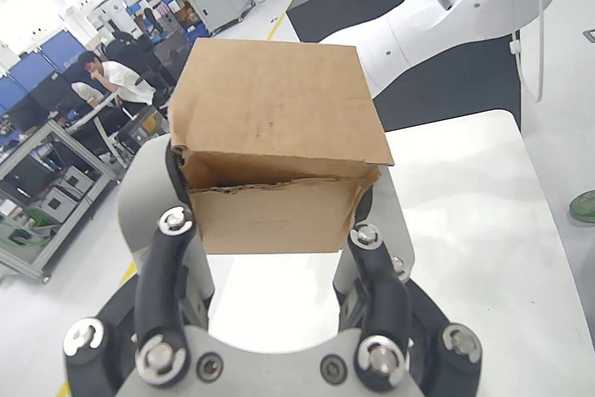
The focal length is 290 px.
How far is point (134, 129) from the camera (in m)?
3.00
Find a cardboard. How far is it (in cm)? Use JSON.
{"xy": [277, 136], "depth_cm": 10.2}
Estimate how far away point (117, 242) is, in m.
2.36
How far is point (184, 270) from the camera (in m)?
0.08
